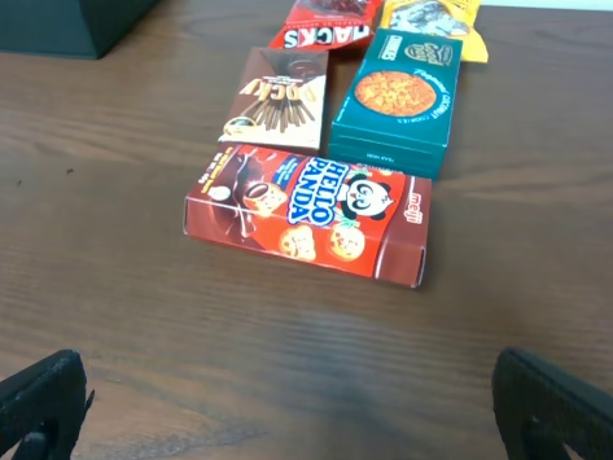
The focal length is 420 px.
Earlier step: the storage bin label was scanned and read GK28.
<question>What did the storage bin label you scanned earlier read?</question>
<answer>The storage bin label read GK28.</answer>
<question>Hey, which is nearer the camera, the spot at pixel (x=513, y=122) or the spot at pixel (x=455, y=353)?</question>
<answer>spot at pixel (x=455, y=353)</answer>
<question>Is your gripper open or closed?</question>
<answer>Wide open</answer>
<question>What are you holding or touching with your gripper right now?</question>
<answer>My gripper isn't holding or touching anything.</answer>
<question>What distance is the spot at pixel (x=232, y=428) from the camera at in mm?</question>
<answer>207</answer>
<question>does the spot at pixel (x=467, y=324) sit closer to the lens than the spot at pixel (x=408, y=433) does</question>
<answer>No.</answer>
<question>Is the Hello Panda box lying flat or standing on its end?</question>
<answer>Lying flat</answer>
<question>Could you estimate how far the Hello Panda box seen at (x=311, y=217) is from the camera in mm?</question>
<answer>243</answer>
